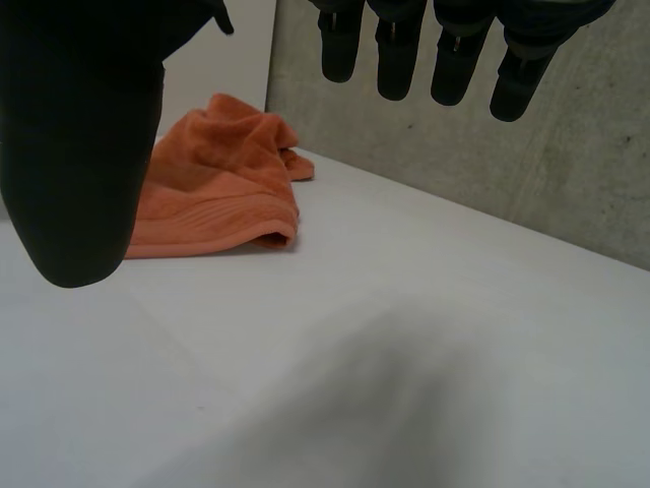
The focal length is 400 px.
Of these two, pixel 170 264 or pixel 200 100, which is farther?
pixel 200 100

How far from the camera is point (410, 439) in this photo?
0.205 m

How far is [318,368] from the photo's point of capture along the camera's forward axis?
0.243 metres

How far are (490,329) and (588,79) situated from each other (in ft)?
1.367

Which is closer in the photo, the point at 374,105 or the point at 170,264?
the point at 170,264

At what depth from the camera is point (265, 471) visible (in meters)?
0.176

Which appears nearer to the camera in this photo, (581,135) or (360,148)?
(581,135)

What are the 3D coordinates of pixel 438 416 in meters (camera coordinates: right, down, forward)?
(0.065, 0.098, 0.223)

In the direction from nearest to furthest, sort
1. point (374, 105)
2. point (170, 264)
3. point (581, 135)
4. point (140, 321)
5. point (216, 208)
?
point (140, 321)
point (170, 264)
point (216, 208)
point (581, 135)
point (374, 105)

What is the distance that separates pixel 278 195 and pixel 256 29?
0.531m

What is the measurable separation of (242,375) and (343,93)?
66.5cm

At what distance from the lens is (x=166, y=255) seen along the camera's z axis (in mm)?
348

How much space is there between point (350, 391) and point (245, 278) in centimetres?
13.7

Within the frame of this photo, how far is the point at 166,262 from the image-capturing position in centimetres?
32.9

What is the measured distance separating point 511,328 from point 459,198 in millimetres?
385

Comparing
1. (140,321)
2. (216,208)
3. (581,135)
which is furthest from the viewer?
(581,135)

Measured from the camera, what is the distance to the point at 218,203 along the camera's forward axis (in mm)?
401

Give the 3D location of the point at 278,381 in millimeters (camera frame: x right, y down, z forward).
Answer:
(-24, 80, 227)

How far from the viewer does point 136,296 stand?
0.279m

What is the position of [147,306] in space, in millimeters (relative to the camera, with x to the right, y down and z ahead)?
(-118, 45, 271)

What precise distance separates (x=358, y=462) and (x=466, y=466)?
0.055 meters

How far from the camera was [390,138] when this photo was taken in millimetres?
733

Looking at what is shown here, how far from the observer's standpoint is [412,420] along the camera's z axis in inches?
8.55
